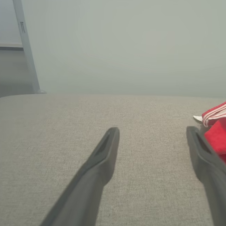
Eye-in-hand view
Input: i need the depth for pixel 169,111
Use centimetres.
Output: approximately 36.6 centimetres
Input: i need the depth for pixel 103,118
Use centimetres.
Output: approximately 34.6 centimetres
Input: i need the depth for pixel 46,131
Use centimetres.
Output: approximately 32.1 centimetres
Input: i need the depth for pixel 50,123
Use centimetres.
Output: approximately 34.3 centimetres
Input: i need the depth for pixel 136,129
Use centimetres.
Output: approximately 30.8 centimetres
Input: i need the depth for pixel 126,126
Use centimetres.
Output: approximately 31.8 centimetres
